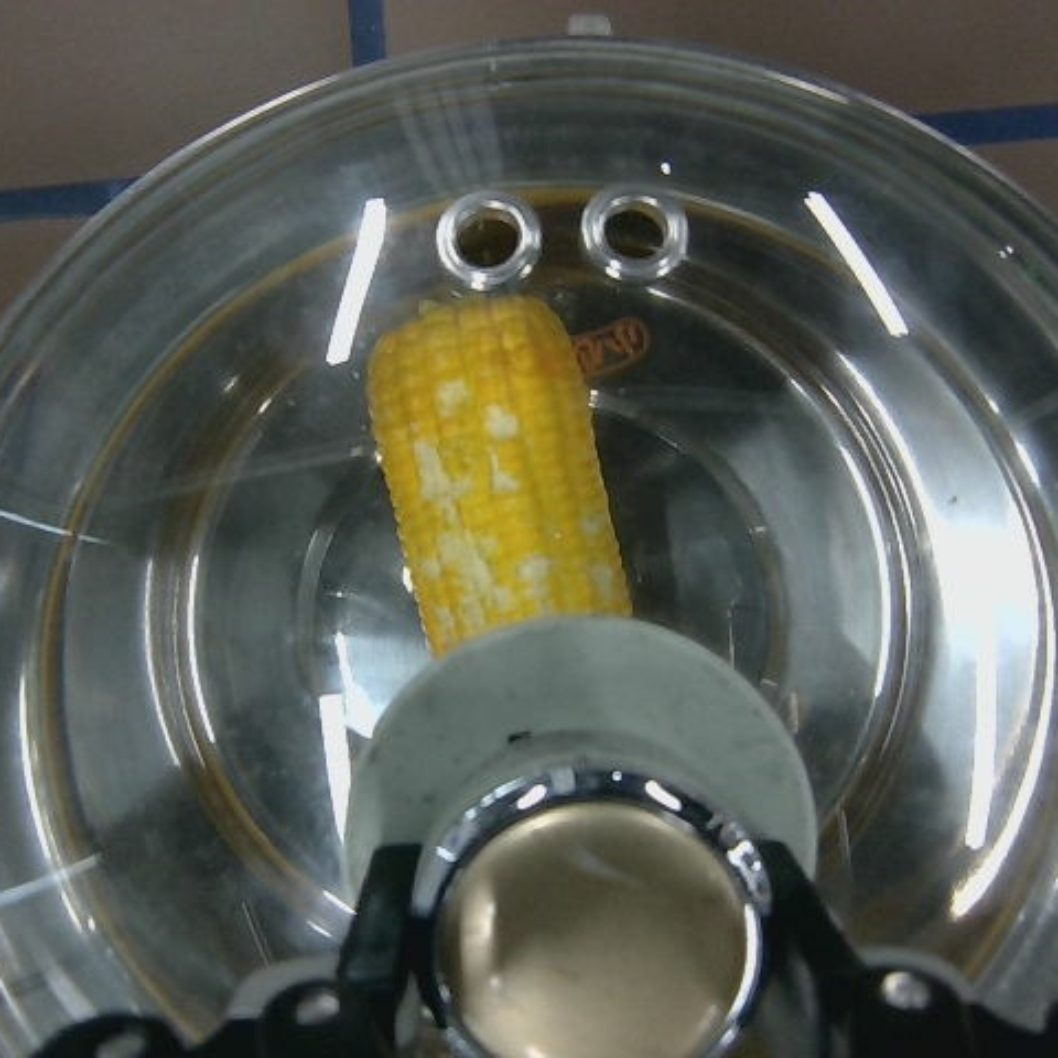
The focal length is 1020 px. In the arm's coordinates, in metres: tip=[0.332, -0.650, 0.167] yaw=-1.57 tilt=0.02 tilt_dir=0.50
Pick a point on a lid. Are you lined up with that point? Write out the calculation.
Lid: at (898, 450)
Spot straight below the gripper: (580, 905)
Error right in the image ≈ 0.077 m
Error up in the image ≈ 0.070 m
Image right, in the arm's axes = (cos(yaw), sin(yaw)) = (cos(-1.57), sin(-1.57)) = (0.001, -1.000)
Image up, in the arm's axes = (-sin(yaw), cos(yaw)) = (1.000, 0.001)
Move = error right × image right + error up × image up = 0.077 × (0.001, -1.000) + 0.070 × (1.000, 0.001) = (0.070, -0.077) m
Target = tip + move = (0.332, -0.650) + (0.070, -0.077) = (0.402, -0.727) m
Distance to move = √(0.070² + (-0.077)²) = 0.104 m
Lined up (within 0.02 m)? 0.104 ≥ 0.02, so no
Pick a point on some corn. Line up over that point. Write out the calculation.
Corn: at (477, 391)
Spot straight below the gripper: (580, 905)
Error right in the image ≈ -0.017 m
Error up in the image ≈ 0.084 m
Image right, in the arm's axes = (cos(yaw), sin(yaw)) = (cos(-1.57), sin(-1.57)) = (0.001, -1.000)
Image up, in the arm's axes = (-sin(yaw), cos(yaw)) = (1.000, 0.001)
Move = error right × image right + error up × image up = -0.017 × (0.001, -1.000) + 0.084 × (1.000, 0.001) = (0.084, 0.017) m
Target = tip + move = (0.332, -0.650) + (0.084, 0.017) = (0.416, -0.633) m
Distance to move = √(0.084² + 0.017²) = 0.086 m
Lined up to begin with (within 0.02 m)? 0.086 ≥ 0.02, so no
